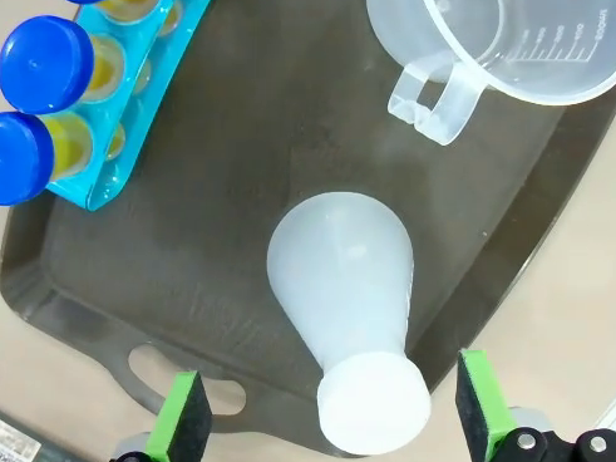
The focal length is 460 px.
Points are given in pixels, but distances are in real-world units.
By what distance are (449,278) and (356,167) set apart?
0.094 meters

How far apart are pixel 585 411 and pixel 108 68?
0.440 meters

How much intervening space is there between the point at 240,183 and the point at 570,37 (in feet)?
0.611

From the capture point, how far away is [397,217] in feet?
0.830

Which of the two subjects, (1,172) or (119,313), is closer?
(1,172)

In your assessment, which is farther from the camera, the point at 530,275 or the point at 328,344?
the point at 530,275

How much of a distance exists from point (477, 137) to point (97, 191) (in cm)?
20.9

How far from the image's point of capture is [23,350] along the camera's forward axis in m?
0.296

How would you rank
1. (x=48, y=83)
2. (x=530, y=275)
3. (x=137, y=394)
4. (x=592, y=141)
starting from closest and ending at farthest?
1. (x=48, y=83)
2. (x=592, y=141)
3. (x=137, y=394)
4. (x=530, y=275)

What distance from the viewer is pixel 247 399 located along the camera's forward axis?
296 mm

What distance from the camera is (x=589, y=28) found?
148 millimetres

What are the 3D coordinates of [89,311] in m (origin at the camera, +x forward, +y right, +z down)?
(0.278, -0.146, 0.054)

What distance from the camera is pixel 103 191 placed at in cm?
21.5

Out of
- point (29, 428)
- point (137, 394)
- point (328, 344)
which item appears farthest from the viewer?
point (29, 428)

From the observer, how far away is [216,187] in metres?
0.255

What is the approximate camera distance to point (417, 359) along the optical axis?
0.292m

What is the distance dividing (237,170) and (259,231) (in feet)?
0.126

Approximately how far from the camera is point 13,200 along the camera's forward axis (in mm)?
140

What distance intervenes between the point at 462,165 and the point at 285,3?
135mm

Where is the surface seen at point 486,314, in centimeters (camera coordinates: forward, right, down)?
(26.1, 10.9, 5.0)

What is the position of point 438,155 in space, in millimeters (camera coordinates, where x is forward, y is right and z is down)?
(253, 75, -44)

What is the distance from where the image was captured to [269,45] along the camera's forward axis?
23.0 cm

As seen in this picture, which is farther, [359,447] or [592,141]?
[592,141]
